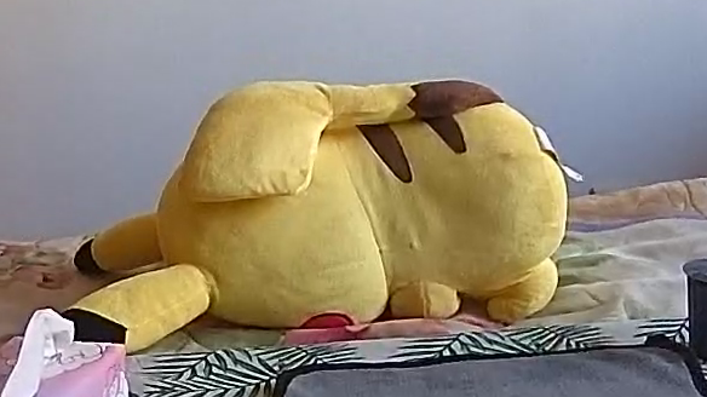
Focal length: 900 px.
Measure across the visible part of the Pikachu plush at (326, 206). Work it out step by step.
Actual size ≈ 44.9 cm
Opposite edges: (123, 222), (565, 189)
Size in pixels = √((565 − 123)² + (222 − 189)²) = 443 px
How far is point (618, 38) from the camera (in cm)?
177.8
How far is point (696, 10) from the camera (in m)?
1.769
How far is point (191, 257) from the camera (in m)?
0.774
